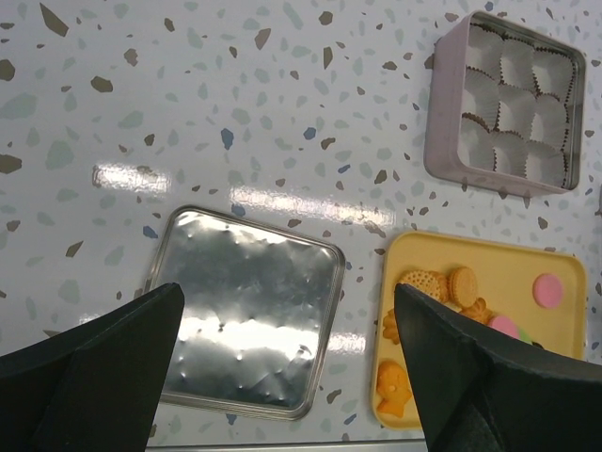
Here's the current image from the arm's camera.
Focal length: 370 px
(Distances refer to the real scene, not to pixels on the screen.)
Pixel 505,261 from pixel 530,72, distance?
I get 23.6 centimeters.

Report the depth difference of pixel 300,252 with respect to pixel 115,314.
Something like 28.2 centimeters.

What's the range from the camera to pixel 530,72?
Pixel 530,72 sits about 44.9 centimeters away.

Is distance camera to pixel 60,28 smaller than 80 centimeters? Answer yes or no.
Yes.

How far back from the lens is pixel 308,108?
It's roughly 39.8 centimeters from the lens.

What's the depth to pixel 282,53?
Pixel 282,53 sits about 39.2 centimeters away.

